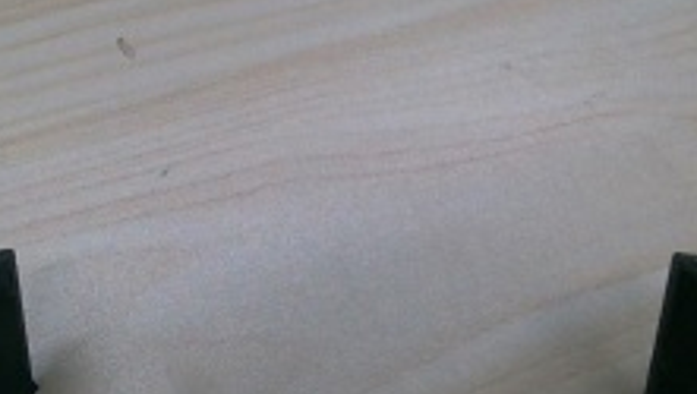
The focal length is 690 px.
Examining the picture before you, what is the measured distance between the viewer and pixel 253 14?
134 mm

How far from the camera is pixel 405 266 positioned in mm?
109

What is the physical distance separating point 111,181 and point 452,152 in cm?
5.8

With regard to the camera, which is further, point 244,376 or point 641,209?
point 641,209

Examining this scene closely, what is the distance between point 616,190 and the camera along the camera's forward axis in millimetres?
120

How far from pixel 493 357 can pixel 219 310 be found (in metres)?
0.042

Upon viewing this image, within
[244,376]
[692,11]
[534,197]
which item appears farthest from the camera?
[692,11]

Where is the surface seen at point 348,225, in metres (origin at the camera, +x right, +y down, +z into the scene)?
(0.000, 0.005, 0.112)

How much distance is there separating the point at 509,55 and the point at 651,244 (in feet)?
0.142

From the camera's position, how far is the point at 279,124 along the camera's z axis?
12.1cm

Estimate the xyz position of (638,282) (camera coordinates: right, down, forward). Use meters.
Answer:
(0.045, 0.014, 0.112)

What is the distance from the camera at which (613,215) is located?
118 mm

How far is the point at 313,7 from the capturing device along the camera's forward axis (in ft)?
0.446

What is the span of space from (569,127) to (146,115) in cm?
7.5

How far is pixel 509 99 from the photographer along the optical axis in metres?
0.128

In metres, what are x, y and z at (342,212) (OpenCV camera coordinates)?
(-0.001, 0.003, 0.113)

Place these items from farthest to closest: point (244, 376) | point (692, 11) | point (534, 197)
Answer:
point (692, 11) > point (534, 197) > point (244, 376)

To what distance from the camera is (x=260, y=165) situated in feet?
0.382

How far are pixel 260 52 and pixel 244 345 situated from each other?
0.057m

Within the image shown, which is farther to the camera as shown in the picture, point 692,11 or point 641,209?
point 692,11

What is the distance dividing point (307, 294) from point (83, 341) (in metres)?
0.035

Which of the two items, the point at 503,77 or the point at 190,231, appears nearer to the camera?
the point at 190,231

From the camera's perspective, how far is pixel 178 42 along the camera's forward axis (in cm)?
12.9
